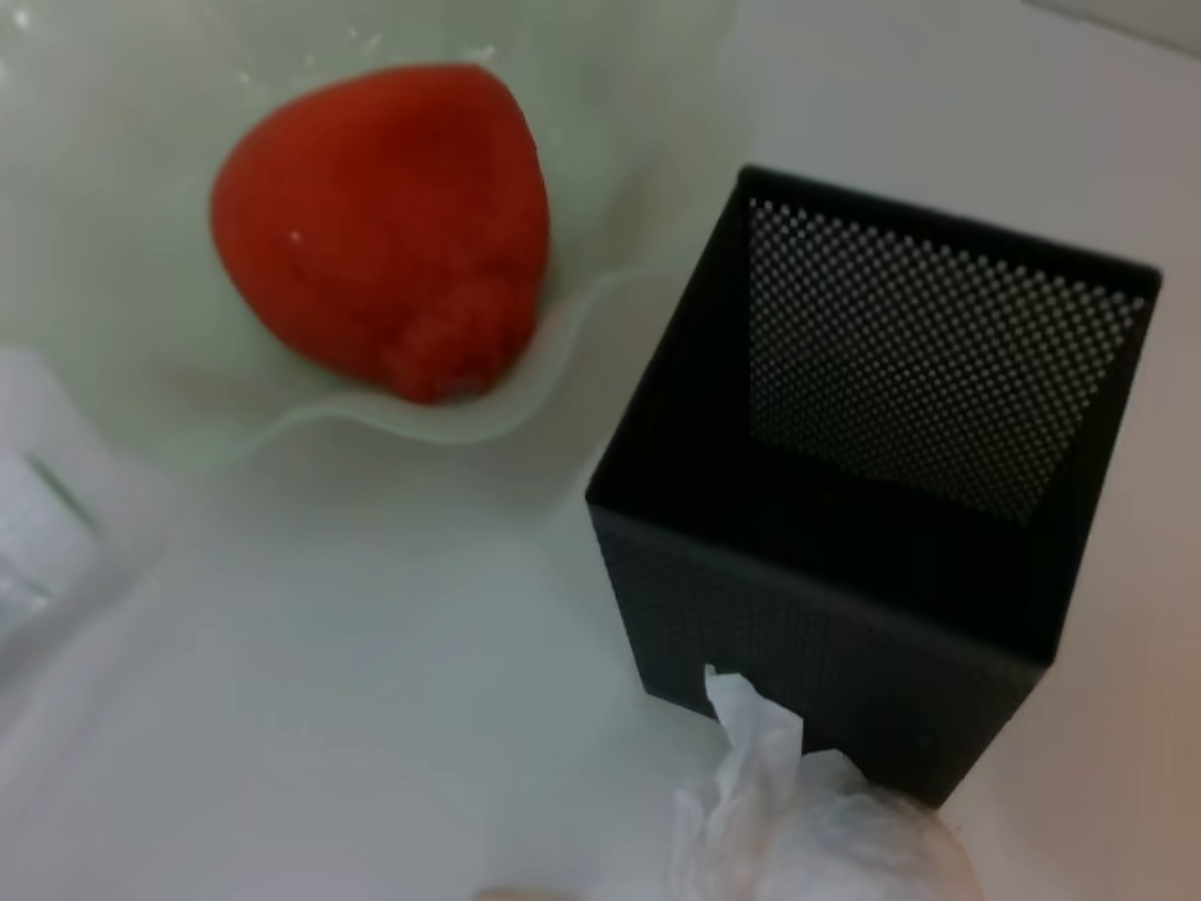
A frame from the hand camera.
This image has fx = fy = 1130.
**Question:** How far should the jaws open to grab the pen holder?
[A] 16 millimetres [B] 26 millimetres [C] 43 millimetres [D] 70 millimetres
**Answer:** D

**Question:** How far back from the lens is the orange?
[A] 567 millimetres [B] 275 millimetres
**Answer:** B

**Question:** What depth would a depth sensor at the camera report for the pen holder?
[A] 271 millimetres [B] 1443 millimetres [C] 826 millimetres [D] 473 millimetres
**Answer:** A

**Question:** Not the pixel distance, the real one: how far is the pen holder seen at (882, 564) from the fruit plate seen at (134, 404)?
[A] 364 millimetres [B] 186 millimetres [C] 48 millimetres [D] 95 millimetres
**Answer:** B

